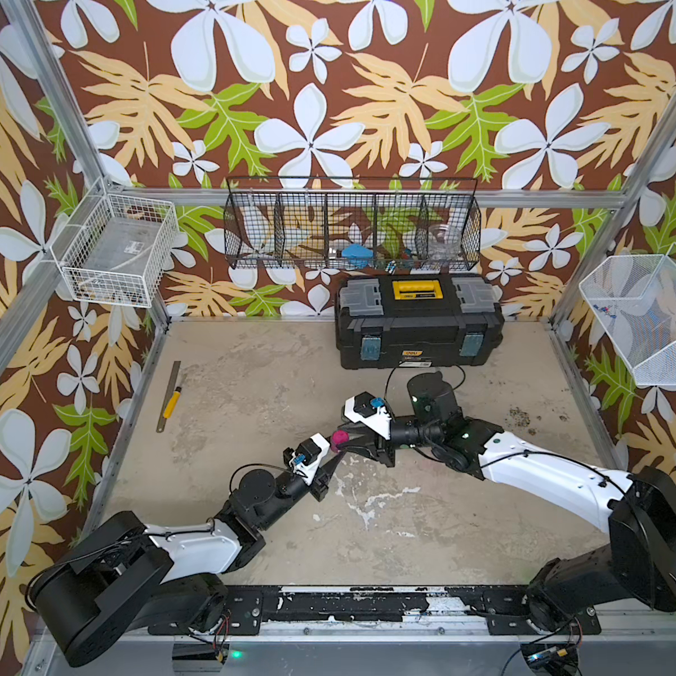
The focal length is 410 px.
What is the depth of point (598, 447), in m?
1.004
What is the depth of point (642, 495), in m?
0.486
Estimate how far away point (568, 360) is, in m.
1.199
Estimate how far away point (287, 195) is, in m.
0.933
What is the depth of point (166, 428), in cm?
100.3
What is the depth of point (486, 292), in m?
1.062
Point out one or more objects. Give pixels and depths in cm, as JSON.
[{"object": "black base mounting rail", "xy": [505, 610], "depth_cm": 75.7}, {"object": "blue object in basket", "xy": [360, 256], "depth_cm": 95.9}, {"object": "black toolbox", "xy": [382, 320], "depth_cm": 98.6}, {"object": "yellow handled metal file", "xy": [174, 393], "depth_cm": 105.5}, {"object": "black wire basket", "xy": [329, 223], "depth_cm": 98.6}]
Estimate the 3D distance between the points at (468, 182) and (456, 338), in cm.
35.7
